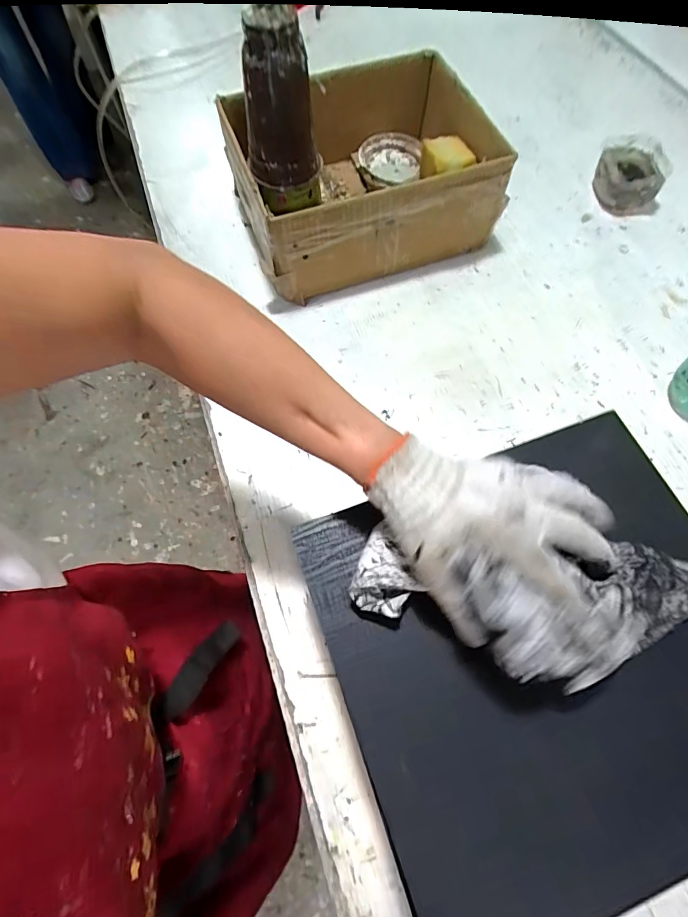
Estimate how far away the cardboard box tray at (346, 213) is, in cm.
61.8
